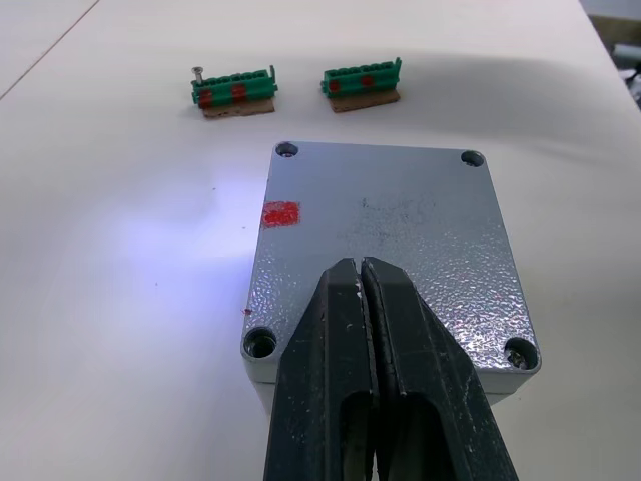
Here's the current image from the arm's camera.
[INFO] viewer distance to the lid @ x=421, y=229: 11.4 centimetres
[INFO] nearer of pixel x=425, y=278 and pixel x=64, y=57: Pixel x=425, y=278
[INFO] further back: pixel x=391, y=187 or pixel x=456, y=293: Pixel x=391, y=187
[INFO] Euclidean distance the lid @ x=421, y=229 to pixel x=245, y=297: 6.4 centimetres
